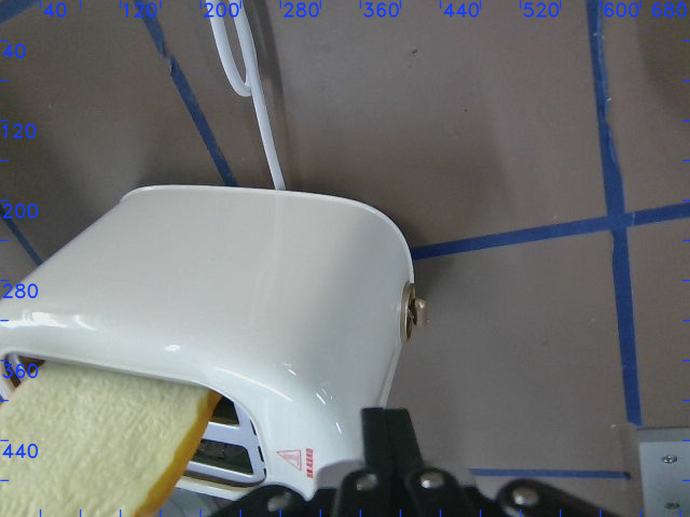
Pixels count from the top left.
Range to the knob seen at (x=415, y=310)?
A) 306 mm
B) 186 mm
A)

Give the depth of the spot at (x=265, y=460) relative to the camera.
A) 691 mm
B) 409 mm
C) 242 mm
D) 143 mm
C)

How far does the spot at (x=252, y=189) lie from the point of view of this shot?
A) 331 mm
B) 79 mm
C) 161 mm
A)

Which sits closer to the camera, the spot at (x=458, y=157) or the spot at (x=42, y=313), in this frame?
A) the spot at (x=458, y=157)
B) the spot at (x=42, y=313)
B)

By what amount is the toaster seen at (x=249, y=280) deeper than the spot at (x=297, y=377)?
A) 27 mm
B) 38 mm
B)

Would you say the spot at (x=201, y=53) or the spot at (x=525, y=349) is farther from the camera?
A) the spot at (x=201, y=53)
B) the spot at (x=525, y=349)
B)

